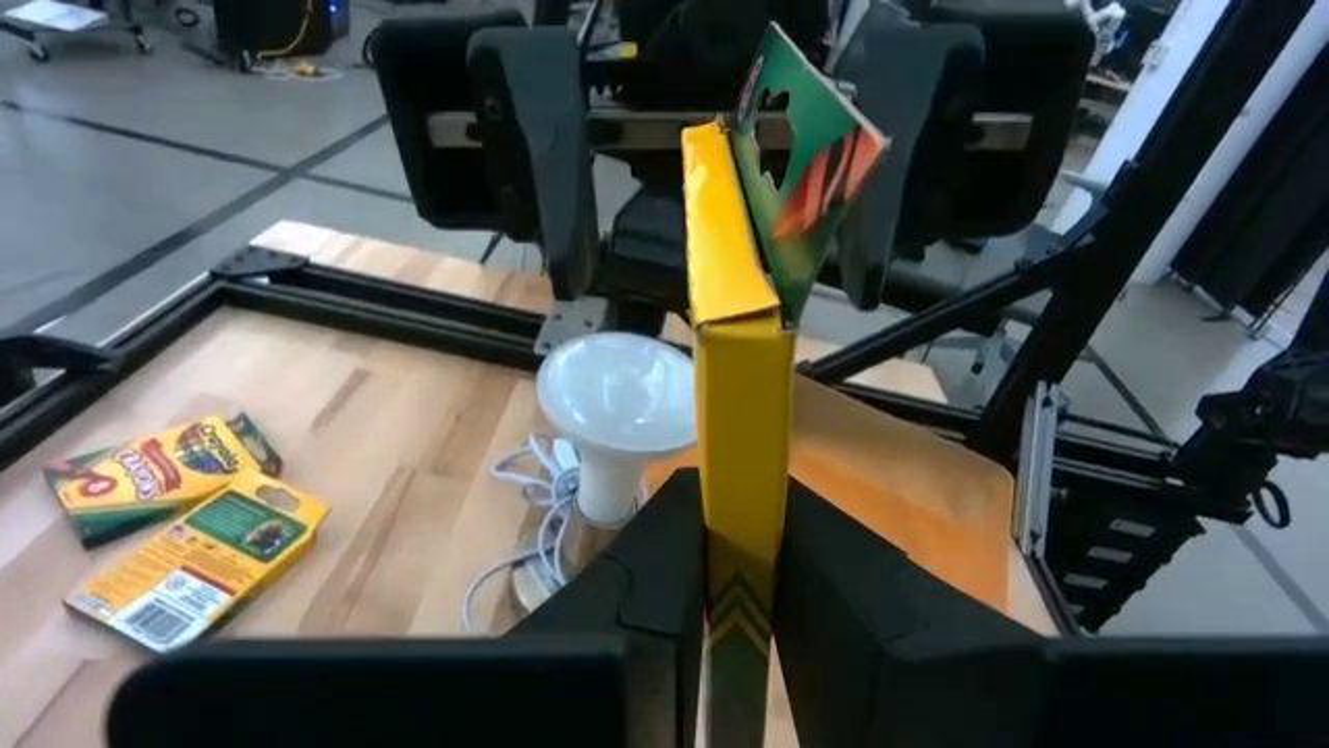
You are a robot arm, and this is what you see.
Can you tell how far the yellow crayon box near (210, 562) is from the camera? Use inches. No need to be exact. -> 15 inches
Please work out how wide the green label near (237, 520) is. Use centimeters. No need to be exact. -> 3 centimeters
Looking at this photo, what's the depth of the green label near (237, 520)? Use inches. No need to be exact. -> 16 inches
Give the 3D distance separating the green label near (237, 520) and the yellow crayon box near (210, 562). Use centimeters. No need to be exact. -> 3 centimeters
